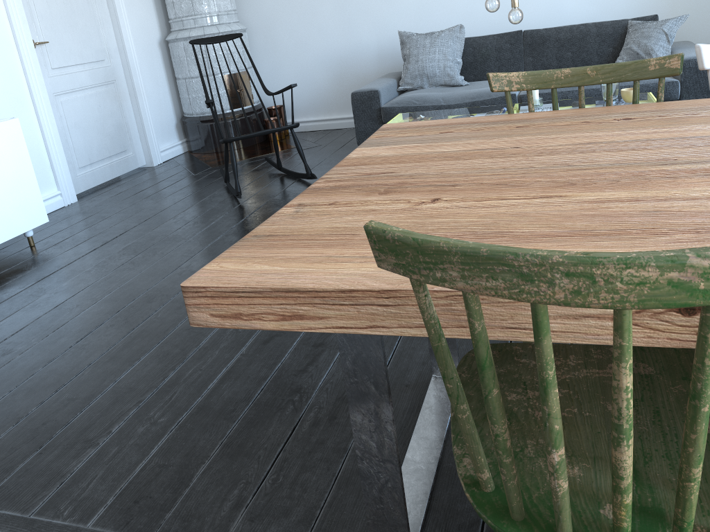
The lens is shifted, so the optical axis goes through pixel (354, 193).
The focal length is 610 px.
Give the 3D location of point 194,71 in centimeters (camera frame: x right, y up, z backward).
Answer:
(-140, 106, -531)

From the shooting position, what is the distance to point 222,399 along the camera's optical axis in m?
1.79

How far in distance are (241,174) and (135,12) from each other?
6.00 feet

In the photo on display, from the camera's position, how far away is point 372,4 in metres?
5.33

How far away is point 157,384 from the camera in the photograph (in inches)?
75.5

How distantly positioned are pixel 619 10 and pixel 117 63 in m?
4.03

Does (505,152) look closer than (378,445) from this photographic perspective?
No

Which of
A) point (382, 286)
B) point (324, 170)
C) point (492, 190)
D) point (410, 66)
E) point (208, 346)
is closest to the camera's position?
point (382, 286)

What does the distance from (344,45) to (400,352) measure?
4.07 meters

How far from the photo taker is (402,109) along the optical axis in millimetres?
4314

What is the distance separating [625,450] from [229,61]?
5156mm

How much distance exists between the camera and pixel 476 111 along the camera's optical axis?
10900 millimetres

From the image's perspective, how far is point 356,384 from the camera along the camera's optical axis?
108 cm

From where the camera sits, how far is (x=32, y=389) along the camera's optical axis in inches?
78.5

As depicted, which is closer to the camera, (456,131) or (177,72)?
(456,131)

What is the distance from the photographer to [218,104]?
5.38 metres

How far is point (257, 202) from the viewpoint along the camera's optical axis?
3747mm

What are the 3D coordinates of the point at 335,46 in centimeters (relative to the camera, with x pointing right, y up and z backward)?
(-17, 134, -555)

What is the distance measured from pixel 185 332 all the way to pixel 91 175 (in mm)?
2905

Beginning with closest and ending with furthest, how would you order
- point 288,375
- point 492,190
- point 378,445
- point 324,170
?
point 492,190, point 378,445, point 288,375, point 324,170

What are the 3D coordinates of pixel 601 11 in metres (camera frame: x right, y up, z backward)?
(1.94, 1.43, -4.79)

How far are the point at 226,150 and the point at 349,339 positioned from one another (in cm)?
322
